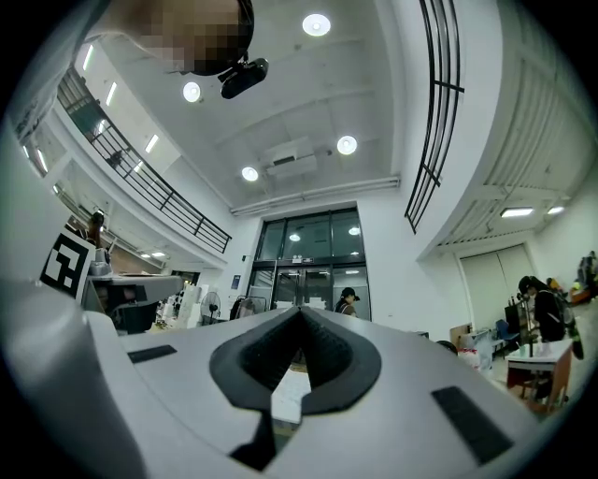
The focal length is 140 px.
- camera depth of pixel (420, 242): 262 cm
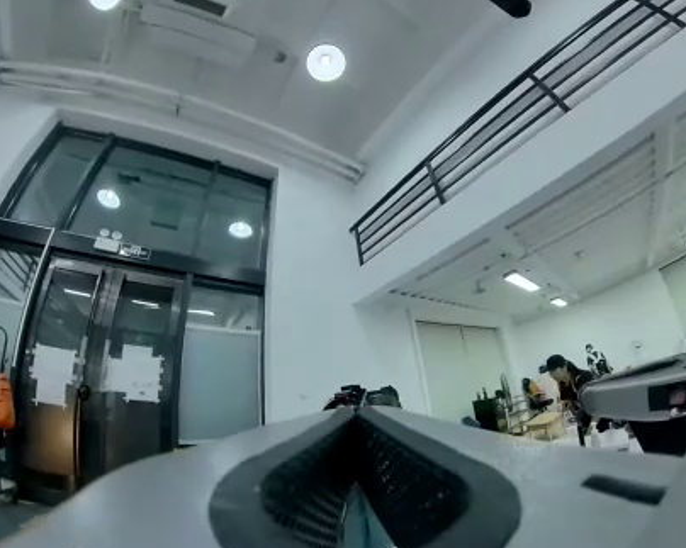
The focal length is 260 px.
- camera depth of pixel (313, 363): 294 cm
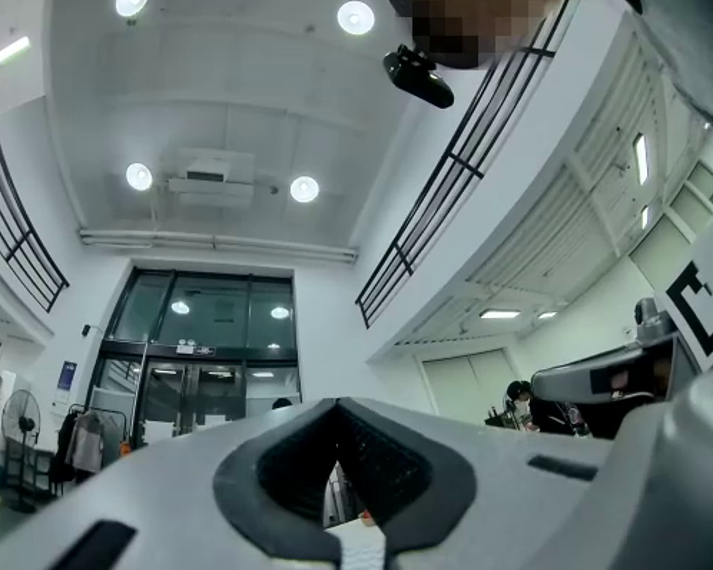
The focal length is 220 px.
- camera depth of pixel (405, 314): 308 cm
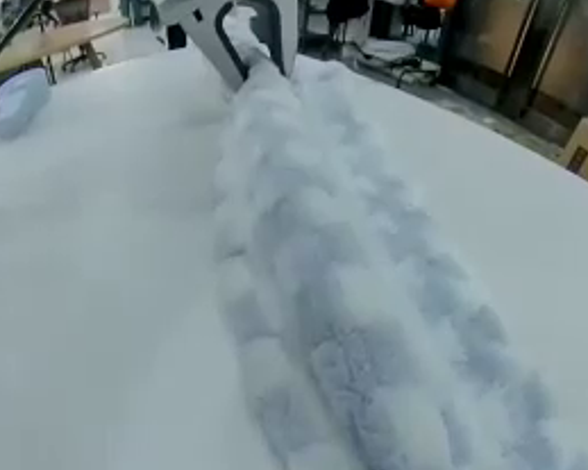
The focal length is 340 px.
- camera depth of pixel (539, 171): 33 cm
